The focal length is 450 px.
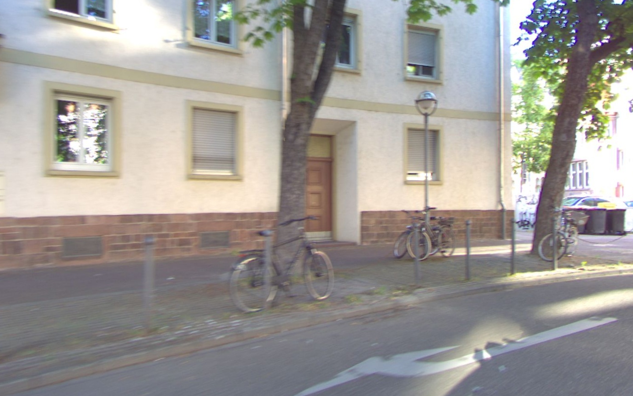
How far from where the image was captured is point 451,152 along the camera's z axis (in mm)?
14675

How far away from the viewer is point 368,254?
10.9m

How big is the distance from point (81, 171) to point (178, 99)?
2693mm

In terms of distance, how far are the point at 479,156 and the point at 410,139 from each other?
2492 mm

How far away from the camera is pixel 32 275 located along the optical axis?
746cm

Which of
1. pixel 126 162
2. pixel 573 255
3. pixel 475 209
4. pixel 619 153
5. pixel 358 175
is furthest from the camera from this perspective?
pixel 619 153

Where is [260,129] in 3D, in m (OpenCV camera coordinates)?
(-1.44, -1.66, 11.40)

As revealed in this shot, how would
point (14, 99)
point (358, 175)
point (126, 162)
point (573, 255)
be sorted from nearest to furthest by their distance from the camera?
1. point (14, 99)
2. point (126, 162)
3. point (573, 255)
4. point (358, 175)

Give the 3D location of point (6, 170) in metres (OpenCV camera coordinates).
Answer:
(-5.74, -0.49, 7.85)

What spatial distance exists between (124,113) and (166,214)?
2296 millimetres

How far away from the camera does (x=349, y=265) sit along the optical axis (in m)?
9.32

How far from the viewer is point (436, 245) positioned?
11.0m

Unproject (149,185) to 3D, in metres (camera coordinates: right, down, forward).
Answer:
(-3.67, -0.26, 9.68)

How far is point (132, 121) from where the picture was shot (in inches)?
373

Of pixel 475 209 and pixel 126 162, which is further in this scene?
pixel 475 209

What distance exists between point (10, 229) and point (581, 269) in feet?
35.6

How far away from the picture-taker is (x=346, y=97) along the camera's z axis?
42.2 feet

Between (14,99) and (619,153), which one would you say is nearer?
(14,99)

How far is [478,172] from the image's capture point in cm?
1511

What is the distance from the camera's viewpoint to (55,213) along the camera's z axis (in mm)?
8412

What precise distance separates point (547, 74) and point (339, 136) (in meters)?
6.25

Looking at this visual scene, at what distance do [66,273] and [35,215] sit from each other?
136cm

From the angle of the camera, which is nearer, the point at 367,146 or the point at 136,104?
the point at 136,104
